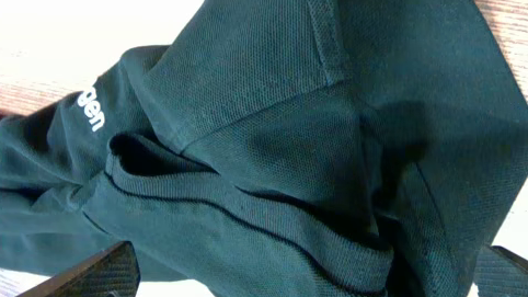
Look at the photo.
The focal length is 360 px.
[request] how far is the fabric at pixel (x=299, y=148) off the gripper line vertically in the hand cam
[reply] 0.010m up.
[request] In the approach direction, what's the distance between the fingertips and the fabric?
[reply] 0.046m.
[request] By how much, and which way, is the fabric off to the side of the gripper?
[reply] 0.006m left.
